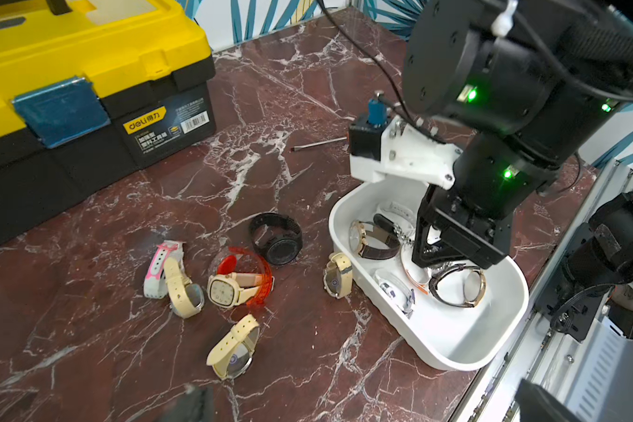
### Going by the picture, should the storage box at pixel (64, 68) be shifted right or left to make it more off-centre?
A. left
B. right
A

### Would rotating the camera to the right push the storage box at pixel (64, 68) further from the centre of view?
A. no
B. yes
B

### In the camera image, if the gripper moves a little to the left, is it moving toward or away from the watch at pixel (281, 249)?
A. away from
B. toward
B

